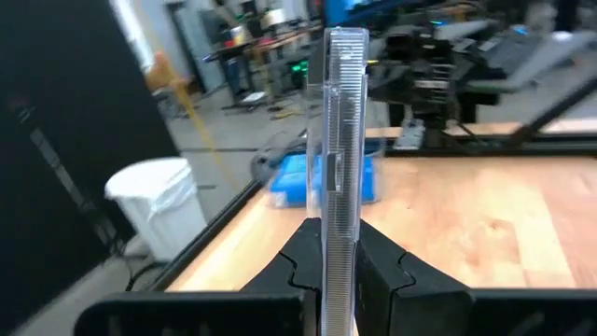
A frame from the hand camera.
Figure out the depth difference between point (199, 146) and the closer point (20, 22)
7.7 feet.

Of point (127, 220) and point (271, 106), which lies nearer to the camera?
Point (127, 220).

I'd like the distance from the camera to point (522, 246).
1.3 feet.

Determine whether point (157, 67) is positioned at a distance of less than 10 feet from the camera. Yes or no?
No.

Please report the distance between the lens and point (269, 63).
16.0 feet.

